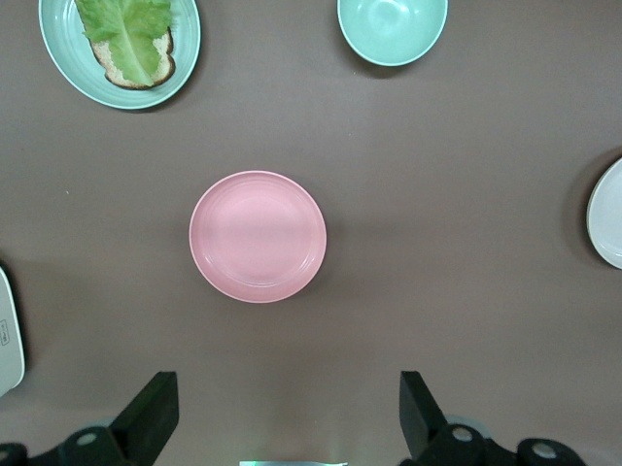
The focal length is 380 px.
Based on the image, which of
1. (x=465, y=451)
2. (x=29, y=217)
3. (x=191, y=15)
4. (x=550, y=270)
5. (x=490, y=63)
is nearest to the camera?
(x=465, y=451)

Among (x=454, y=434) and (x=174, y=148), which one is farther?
(x=174, y=148)

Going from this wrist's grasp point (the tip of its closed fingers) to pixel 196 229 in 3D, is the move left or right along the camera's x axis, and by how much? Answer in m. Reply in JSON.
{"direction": "left", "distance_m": 0.160}

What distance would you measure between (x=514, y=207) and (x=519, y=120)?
4.96 inches

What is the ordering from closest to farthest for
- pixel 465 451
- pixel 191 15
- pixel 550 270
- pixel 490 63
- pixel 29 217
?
pixel 465 451
pixel 191 15
pixel 490 63
pixel 29 217
pixel 550 270

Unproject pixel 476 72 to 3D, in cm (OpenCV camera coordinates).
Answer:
(22.6, -23.0, 52.0)

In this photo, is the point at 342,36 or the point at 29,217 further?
the point at 29,217

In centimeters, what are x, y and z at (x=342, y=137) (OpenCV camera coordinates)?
(4.1, -14.3, 53.8)

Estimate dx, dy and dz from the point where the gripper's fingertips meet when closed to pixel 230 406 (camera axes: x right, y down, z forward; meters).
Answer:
(-0.132, 0.226, 0.475)

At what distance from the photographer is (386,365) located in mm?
627

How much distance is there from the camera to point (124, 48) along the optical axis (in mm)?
465

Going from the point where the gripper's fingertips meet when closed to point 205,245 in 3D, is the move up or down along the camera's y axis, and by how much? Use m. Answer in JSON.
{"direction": "up", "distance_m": 0.051}

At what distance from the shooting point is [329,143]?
21.24 inches

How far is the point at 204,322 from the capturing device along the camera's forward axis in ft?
1.973

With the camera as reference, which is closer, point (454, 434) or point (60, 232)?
point (454, 434)

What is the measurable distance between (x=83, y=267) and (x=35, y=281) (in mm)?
79

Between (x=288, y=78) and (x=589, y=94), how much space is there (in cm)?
42.7

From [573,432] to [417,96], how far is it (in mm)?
650

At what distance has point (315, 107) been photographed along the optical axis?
1.729 ft

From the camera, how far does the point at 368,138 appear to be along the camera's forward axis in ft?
1.768

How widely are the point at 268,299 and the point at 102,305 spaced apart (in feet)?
0.871

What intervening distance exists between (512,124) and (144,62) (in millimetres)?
506

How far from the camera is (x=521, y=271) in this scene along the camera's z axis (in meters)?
0.593

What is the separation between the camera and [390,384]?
0.636 meters

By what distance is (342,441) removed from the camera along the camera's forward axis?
0.661 m

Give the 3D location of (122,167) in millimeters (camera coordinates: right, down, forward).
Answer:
(-276, -101, 540)

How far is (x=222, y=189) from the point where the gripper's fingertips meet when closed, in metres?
0.414
